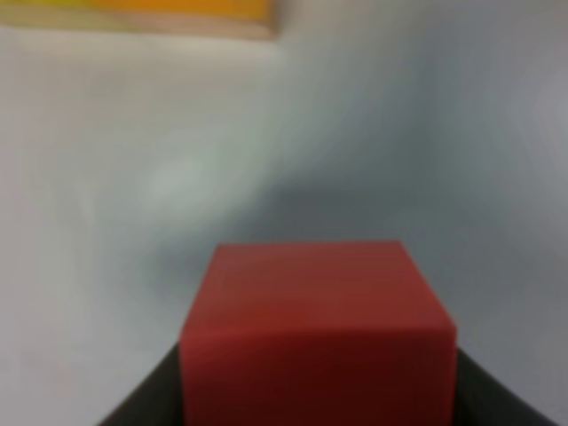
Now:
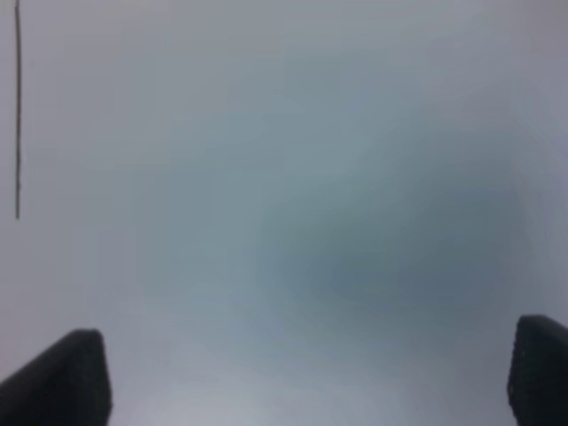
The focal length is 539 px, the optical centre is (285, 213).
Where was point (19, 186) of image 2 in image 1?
out of view
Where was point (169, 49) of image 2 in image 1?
out of view
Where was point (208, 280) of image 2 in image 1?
out of view
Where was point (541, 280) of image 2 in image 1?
out of view
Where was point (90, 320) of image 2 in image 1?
out of view
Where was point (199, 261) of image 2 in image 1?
out of view
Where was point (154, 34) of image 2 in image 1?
out of view
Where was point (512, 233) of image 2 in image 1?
out of view
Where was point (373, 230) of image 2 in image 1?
out of view
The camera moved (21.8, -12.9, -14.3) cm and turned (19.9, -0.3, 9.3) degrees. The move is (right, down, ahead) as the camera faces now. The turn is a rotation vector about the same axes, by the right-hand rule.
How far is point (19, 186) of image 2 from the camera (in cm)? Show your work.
In image 1: out of view, so can't triangulate
Depth ≈ 34.4 cm
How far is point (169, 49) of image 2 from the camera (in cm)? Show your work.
In image 1: out of view, so can't triangulate
Depth ≈ 35.5 cm
